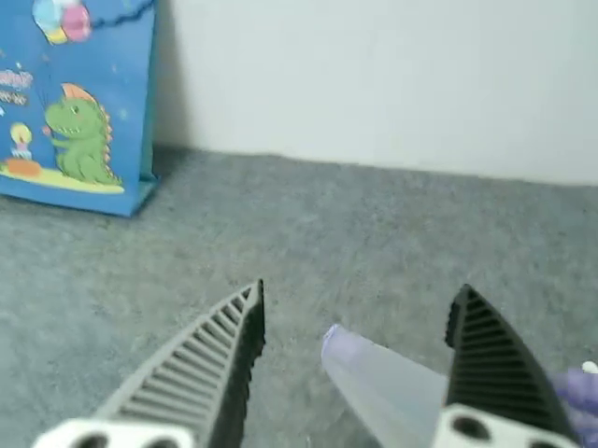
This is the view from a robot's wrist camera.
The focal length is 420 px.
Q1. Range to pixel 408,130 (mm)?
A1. 528 millimeters.

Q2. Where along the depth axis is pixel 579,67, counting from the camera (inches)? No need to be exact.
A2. 18 inches.

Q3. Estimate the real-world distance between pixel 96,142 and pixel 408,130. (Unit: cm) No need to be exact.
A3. 36 centimeters.

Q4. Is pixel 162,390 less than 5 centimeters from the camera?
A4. No.

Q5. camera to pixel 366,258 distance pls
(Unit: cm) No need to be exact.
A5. 44 centimeters.

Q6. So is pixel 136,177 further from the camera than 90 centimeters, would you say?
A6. No.

